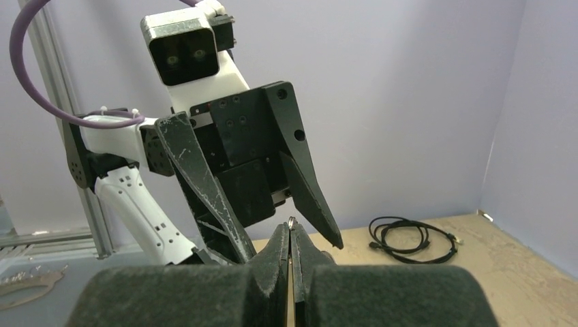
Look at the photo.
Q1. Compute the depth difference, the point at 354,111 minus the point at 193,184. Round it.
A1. The gap is 54 centimetres.

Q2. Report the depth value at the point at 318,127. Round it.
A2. It's 73 centimetres away.

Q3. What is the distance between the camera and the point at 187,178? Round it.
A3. 19 centimetres or so.

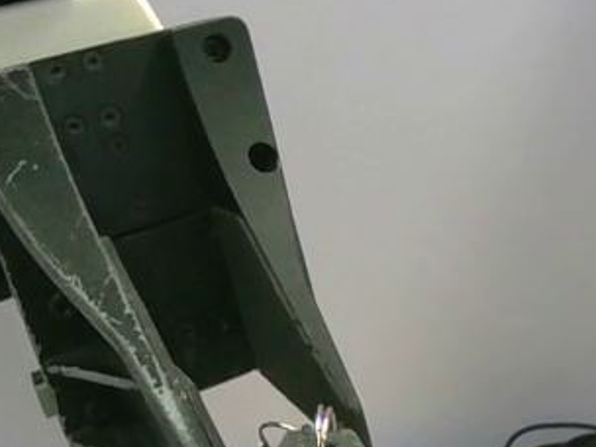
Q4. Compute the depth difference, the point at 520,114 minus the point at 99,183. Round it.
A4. The gap is 53 centimetres.

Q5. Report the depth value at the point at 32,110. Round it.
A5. It's 21 centimetres away.

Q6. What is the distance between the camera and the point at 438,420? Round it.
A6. 82 centimetres or so.

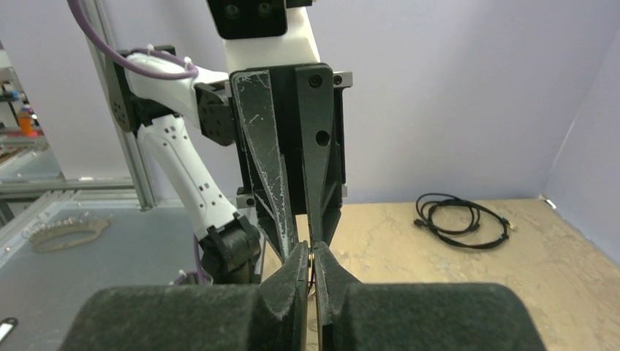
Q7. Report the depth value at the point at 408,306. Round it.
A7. It's 3 centimetres away.

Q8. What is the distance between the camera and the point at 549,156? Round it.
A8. 81 centimetres or so.

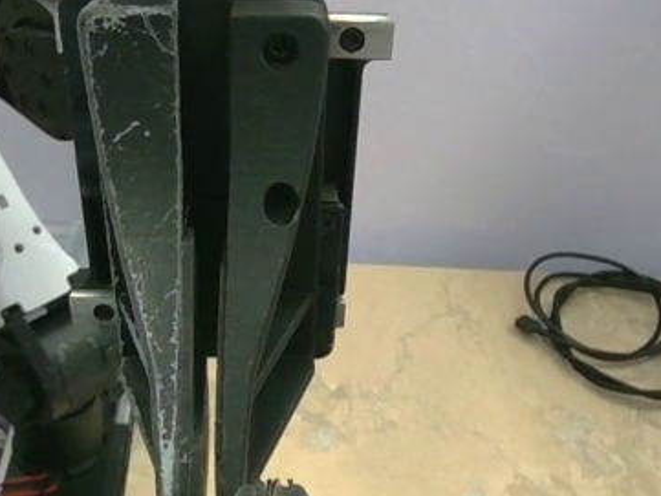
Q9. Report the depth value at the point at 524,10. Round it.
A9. It's 71 centimetres away.

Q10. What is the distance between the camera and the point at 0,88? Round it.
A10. 33 centimetres or so.

